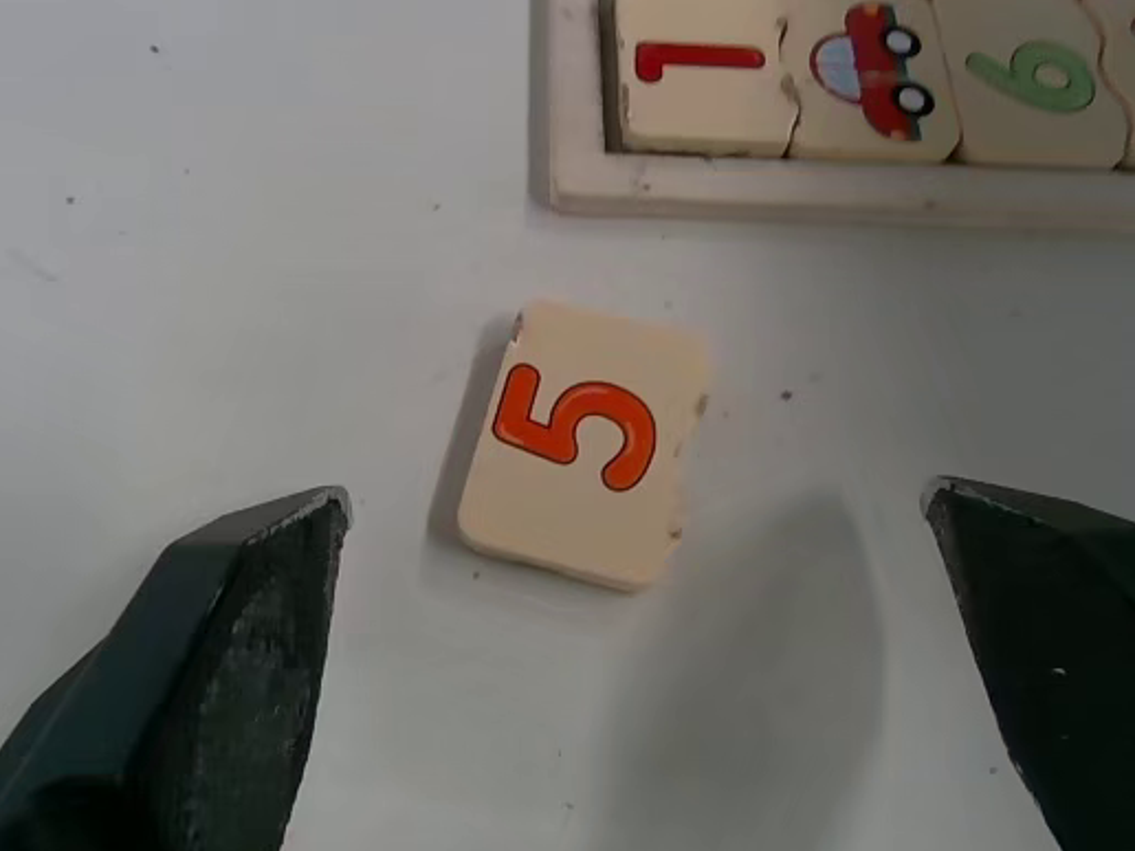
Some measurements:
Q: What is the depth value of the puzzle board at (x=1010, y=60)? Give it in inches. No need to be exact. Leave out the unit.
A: 6
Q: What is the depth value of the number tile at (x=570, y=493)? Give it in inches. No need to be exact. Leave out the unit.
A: 4
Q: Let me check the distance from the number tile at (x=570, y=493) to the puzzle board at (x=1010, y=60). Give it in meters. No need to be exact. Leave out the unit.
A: 0.11
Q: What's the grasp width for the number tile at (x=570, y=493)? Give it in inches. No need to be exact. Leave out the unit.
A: 1
